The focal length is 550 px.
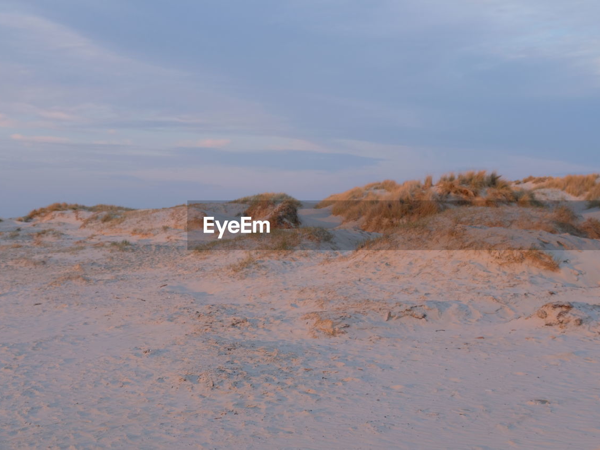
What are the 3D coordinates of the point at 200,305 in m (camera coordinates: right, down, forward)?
(-1.46, 1.18, 8.09)

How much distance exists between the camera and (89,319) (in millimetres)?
7434

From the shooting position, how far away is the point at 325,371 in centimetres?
509

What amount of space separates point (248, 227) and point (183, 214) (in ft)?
8.34

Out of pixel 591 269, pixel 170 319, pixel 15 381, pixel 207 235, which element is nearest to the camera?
pixel 15 381

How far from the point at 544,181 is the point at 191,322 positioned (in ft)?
68.2

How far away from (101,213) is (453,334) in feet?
56.0

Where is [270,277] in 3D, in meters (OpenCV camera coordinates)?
(-0.52, 0.94, 9.75)

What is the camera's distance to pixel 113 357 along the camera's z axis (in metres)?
5.72

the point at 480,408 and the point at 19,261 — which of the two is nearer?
the point at 480,408

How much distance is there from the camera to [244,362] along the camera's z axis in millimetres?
5369

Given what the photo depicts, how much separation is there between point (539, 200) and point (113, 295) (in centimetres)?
1465

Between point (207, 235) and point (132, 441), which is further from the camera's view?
point (207, 235)

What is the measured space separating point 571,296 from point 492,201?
9.71 meters

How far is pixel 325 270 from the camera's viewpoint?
10043 mm

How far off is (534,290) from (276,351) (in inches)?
168

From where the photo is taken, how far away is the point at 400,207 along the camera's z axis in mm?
16488

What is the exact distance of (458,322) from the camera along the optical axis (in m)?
6.77

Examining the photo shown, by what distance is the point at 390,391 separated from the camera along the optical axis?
461 cm

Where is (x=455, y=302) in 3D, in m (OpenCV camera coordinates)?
(2.07, 1.02, 7.35)

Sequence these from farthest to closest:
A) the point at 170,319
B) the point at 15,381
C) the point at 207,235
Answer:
the point at 207,235
the point at 170,319
the point at 15,381

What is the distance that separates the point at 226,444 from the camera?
3.64 metres
